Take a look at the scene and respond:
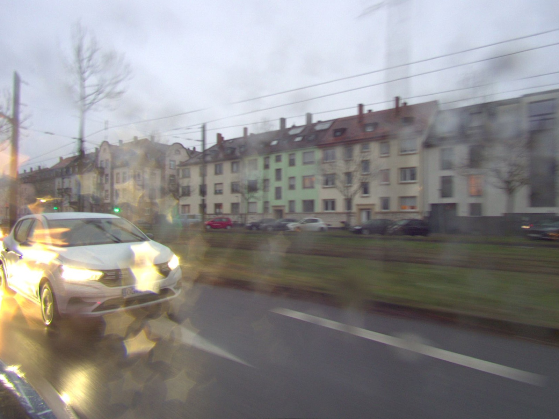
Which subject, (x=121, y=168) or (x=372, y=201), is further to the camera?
(x=121, y=168)

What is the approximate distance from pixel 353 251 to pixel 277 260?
4014 mm

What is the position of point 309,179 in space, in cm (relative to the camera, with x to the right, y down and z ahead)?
(404, -383, 4611)

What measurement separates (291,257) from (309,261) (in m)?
0.98

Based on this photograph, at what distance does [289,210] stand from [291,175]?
4541 mm

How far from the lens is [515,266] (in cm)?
832

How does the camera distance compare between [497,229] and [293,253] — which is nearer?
[293,253]

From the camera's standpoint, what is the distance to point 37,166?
47.5m

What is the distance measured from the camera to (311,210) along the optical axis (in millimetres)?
45572

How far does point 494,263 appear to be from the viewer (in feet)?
29.4

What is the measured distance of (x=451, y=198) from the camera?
34824 millimetres

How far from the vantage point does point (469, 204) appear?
111ft

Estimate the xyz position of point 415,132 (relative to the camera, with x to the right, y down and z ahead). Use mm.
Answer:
(14618, -8008, 36778)

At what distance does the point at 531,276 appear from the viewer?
6.71 metres

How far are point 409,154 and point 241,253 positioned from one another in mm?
31577

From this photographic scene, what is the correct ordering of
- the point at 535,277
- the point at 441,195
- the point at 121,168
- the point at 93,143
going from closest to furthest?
the point at 535,277, the point at 93,143, the point at 441,195, the point at 121,168

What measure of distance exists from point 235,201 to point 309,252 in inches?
1692

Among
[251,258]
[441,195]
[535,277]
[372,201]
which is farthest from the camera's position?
[372,201]

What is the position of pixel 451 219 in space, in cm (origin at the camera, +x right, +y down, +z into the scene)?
(1753, 94, 3493)

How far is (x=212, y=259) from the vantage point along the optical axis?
9.79m

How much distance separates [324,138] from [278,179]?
27.5 feet

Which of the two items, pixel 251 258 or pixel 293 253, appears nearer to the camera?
pixel 251 258

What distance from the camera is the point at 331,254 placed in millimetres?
11046
